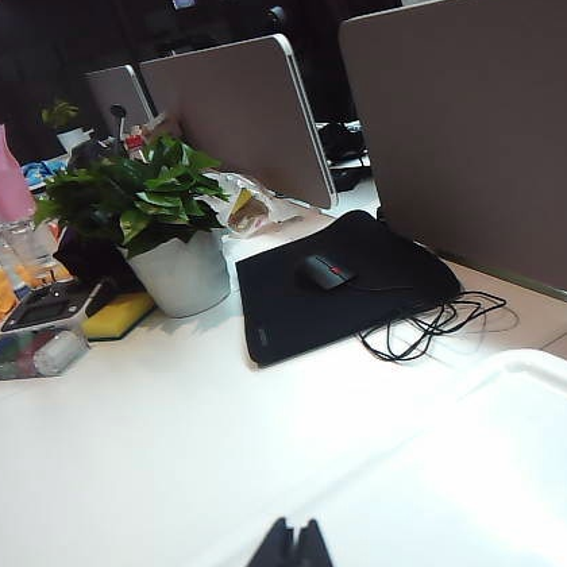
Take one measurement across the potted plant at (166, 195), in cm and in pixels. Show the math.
Real span ≈ 18.0 cm
Edges: (125, 255), (198, 151)
Span in the image = √((198 - 125)² + (255 - 151)²) = 127 px
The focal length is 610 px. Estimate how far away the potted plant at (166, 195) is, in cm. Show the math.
Depth = focal length · real span / span in the image = 610 · 18.0 / 127 = 86.5 cm
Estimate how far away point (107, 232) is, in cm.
85.9
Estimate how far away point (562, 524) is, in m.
0.42
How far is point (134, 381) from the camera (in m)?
0.82
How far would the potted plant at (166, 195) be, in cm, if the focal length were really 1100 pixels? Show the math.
Depth = focal length · real span / span in the image = 1100 · 18.0 / 127 = 155.9 cm
